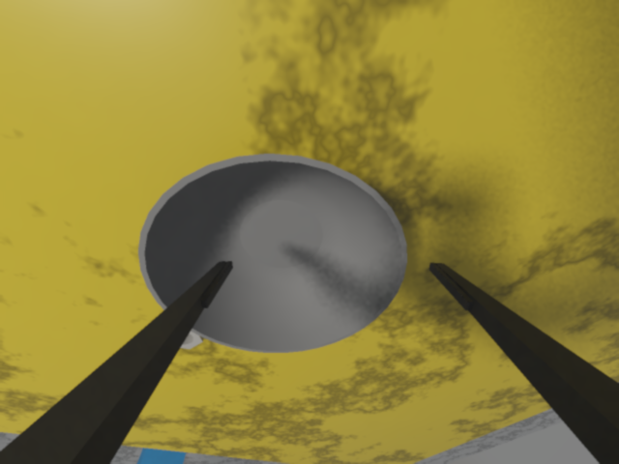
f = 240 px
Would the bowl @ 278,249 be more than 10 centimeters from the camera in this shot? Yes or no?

Yes.

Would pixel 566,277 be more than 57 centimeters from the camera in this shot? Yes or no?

No.

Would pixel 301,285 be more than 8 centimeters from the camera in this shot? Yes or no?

Yes.

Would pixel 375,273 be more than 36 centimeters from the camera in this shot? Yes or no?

No.

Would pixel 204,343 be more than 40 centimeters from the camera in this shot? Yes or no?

No.

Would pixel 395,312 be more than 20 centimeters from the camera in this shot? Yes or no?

Yes.

